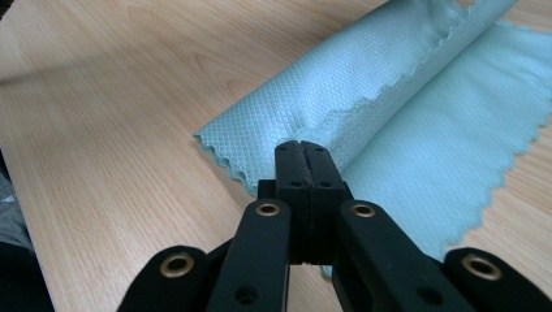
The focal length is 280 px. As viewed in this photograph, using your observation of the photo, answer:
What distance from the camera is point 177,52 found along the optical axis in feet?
0.748

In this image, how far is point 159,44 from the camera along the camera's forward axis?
237 millimetres

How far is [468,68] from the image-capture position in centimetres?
19.2

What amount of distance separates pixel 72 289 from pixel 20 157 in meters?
0.100

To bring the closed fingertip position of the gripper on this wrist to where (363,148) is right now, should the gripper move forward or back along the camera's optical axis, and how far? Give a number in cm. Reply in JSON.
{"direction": "forward", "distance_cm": 4.3}

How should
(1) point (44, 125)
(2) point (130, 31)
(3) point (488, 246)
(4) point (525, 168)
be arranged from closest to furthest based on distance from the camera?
(3) point (488, 246), (4) point (525, 168), (1) point (44, 125), (2) point (130, 31)

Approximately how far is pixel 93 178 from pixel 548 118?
0.259m

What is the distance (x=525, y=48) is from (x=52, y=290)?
31.7 cm

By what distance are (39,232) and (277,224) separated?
5.49 inches

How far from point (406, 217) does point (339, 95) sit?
0.238 feet

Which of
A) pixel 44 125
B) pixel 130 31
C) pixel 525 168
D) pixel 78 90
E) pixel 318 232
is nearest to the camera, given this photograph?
pixel 318 232

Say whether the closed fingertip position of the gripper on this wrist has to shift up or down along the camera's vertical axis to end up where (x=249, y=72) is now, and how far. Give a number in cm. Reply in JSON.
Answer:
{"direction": "up", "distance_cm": 6.7}

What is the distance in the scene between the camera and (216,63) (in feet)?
0.706

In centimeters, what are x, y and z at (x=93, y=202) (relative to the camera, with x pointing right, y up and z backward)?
(-9.5, -2.4, -14.7)

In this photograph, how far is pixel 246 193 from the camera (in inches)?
5.58

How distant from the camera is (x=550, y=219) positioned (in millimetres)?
125

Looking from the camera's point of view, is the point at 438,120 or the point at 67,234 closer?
the point at 67,234

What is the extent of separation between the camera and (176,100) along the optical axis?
0.628 ft

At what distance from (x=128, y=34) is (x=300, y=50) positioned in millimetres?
157

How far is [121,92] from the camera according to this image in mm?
201

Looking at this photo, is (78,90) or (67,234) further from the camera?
(78,90)

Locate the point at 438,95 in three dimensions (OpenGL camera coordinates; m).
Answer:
(0.103, 0.038, -0.177)

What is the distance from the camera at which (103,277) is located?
0.123 metres

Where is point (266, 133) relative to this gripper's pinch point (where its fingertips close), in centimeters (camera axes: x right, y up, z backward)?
(-1.3, 1.7, -1.6)

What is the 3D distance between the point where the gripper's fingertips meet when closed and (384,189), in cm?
5.4

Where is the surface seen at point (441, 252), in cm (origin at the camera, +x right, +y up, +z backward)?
(6.9, -4.1, -11.7)

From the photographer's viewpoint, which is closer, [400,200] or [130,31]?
[400,200]
